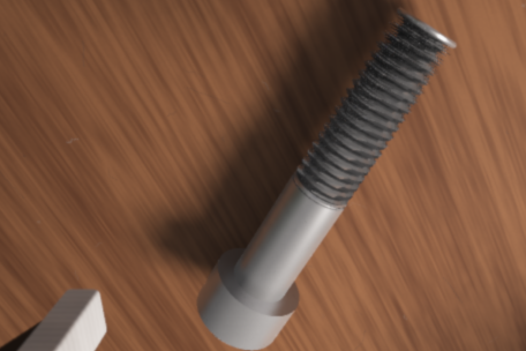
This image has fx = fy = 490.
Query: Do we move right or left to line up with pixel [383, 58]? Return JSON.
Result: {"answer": "right"}
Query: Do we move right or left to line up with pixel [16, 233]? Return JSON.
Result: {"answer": "left"}
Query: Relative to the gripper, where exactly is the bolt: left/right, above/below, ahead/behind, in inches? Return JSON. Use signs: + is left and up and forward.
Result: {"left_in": 0.1, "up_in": 0.1, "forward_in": 1.9}
